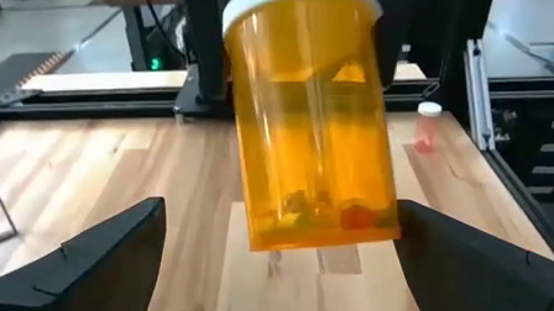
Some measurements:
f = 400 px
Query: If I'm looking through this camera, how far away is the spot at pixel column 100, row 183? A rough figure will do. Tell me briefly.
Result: It's 50 cm away.
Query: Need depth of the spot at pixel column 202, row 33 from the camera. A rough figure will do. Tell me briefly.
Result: 12 cm, roughly.
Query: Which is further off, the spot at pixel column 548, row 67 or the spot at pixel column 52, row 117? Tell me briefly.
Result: I think the spot at pixel column 548, row 67.
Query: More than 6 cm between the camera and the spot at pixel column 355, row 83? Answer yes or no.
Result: yes
